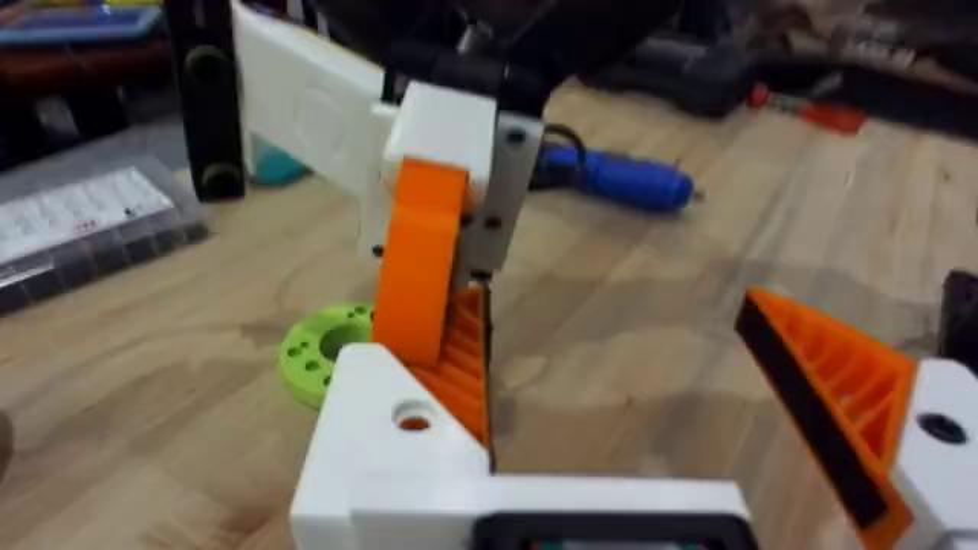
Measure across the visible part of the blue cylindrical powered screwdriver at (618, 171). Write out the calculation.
Actual size ≈ 4.5 cm
Endpoints: (613, 200), (621, 156)
Size in pixels = √((621 - 613)² + (200 - 156)²) = 45 px
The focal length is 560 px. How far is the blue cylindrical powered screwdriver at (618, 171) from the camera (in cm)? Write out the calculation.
Depth = focal length × actual size / size in pixels = 560 × 4.5 / 45 = 56.0 cm
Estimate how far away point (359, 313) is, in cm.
41.1
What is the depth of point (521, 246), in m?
0.517
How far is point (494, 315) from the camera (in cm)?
43.9
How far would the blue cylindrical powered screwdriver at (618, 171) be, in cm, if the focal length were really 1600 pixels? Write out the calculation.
Depth = focal length × actual size / size in pixels = 1600 × 4.5 / 45 = 160.0 cm
